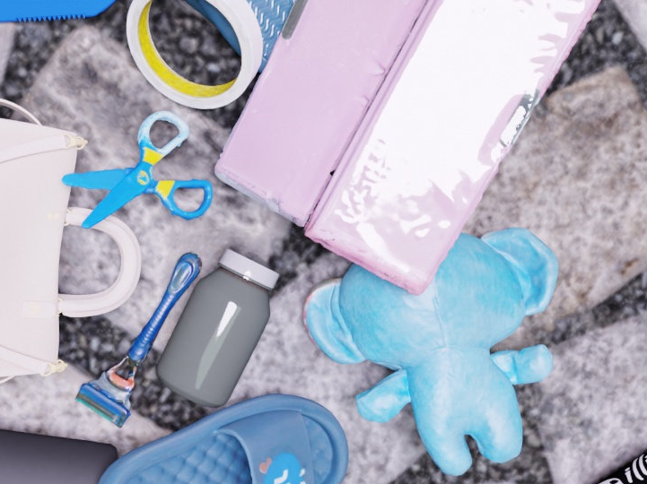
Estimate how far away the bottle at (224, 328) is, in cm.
60.0
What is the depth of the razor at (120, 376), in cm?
61.6
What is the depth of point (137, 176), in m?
0.557
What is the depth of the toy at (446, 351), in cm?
59.9
